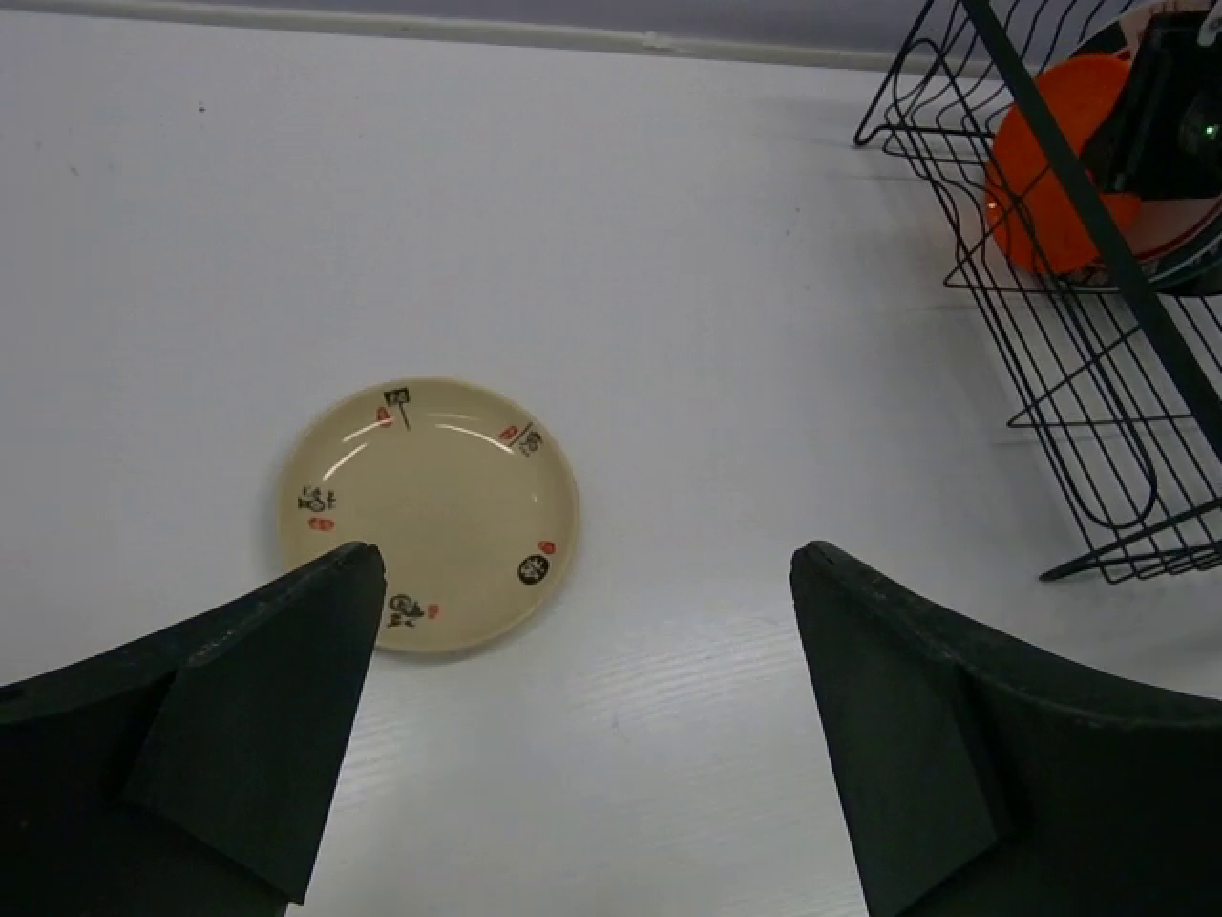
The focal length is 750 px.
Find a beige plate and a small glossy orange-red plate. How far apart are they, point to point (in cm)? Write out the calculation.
Beige plate: at (426, 469), depth ≈ 39.8 cm
Small glossy orange-red plate: at (1079, 90), depth ≈ 54.0 cm
Difference across the image ≈ 52.0 cm
Depth difference = 54.0 - 39.8 = 14.2 cm
Distance = sqrt(difference across the image^2 + depth difference^2) = sqrt(52.0^2 + 14.2^2) = 53.9 cm
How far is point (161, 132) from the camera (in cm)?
45.6
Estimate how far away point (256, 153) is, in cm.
46.7
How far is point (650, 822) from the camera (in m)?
0.350
